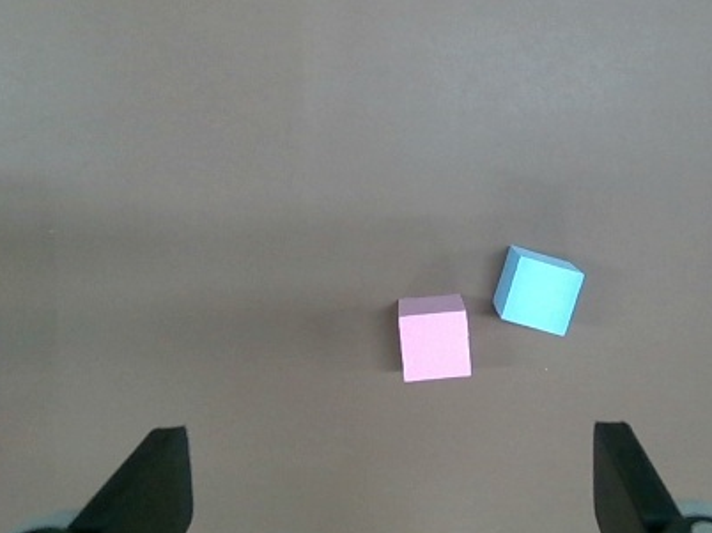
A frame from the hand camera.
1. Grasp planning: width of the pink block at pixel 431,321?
61 mm
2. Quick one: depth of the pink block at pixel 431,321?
605 mm
